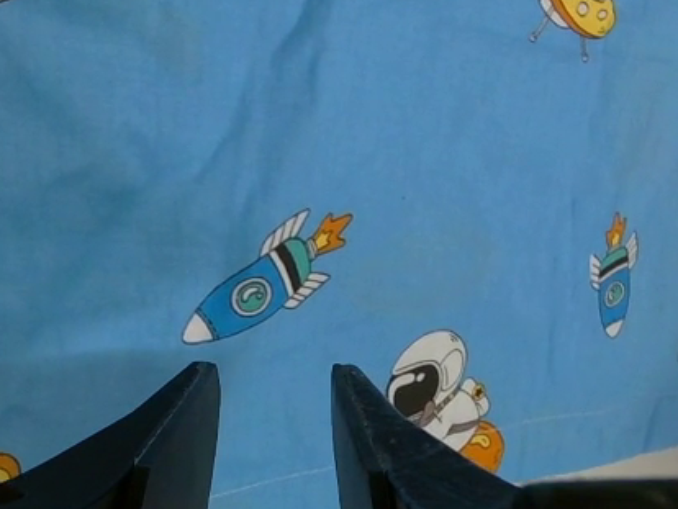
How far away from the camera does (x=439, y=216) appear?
214 mm

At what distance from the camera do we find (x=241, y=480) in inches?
7.61

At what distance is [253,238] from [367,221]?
0.039 m

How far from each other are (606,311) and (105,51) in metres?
0.226

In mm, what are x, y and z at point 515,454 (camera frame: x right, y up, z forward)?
(74, -84, 269)

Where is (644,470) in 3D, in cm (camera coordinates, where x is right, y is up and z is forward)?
(16.0, -11.4, 33.8)

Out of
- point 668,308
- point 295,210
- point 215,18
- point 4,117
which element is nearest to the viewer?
point 4,117

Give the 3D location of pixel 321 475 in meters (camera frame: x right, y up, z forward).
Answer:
(-0.006, -0.075, 0.212)

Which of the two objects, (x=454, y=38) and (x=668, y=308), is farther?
(x=668, y=308)

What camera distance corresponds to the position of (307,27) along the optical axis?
170 mm

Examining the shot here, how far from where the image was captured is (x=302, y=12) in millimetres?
169

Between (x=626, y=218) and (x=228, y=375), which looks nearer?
(x=228, y=375)

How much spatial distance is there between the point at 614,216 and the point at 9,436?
23.2 cm

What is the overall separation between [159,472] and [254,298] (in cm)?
9.6

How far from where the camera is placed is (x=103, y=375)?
0.161m

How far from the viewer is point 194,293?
170mm

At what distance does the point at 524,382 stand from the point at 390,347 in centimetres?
7.7

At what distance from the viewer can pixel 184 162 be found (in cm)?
16.0

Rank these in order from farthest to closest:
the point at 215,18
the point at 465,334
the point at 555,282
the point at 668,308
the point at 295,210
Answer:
the point at 668,308 > the point at 555,282 > the point at 465,334 > the point at 295,210 > the point at 215,18

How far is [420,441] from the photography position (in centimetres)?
9.5

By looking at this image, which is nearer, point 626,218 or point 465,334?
point 465,334

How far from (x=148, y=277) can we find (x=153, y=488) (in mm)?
87

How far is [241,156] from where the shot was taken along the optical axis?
16.8cm
